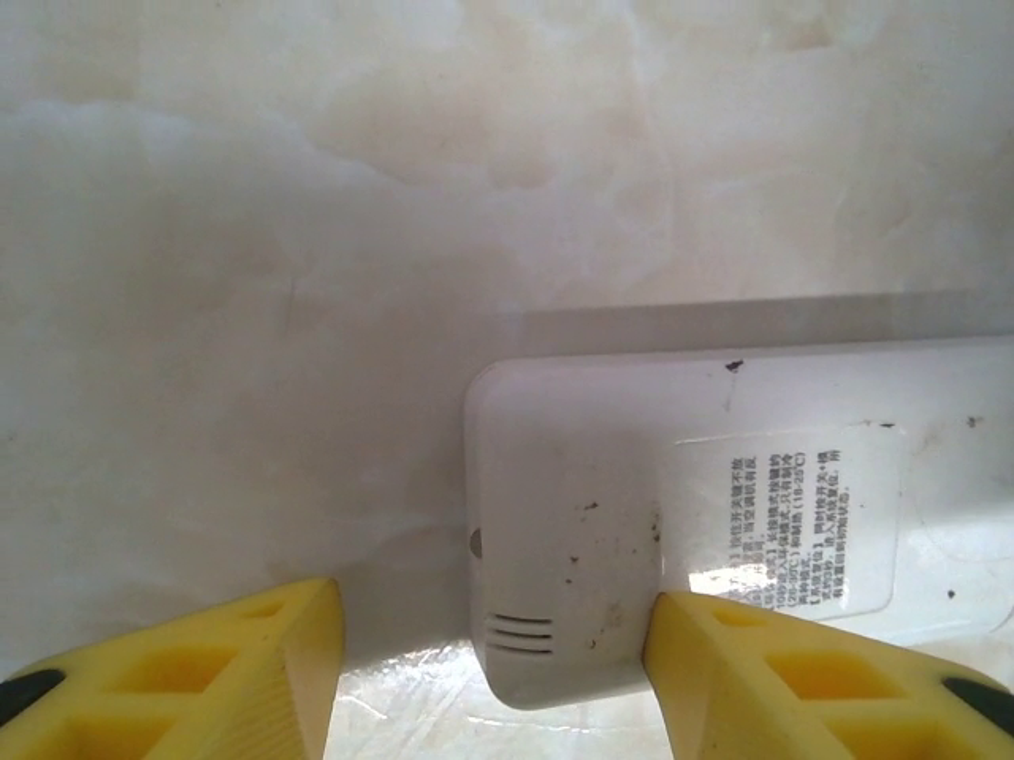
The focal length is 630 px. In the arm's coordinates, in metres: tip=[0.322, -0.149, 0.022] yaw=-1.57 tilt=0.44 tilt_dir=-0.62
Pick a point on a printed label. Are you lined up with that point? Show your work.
Printed label: pixel (783, 523)
Spot straight below the gripper: (501, 612)
Offset right in the image ~ 0.042 m
Offset up in the image ~ 0.013 m
Image right, in the arm's axes = (cos(yaw), sin(yaw)) = (cos(-1.57), sin(-1.57)) = (0.001, -1.000)
Image up, in the arm's axes = (-sin(yaw), cos(yaw)) = (1.000, 0.001)
Move = offset right * image right + offset up * image up = 0.042 * (0.001, -1.000) + 0.013 * (1.000, 0.001) = (0.013, -0.042) m
Goal = tip + move = (0.322, -0.149) + (0.013, -0.042) = (0.335, -0.191) m
Distance to move = sqrt(0.013**2 + (-0.042)**2) = 0.044 m
Lined up (within 0.02 m)? 0.044 >= 0.02, so no
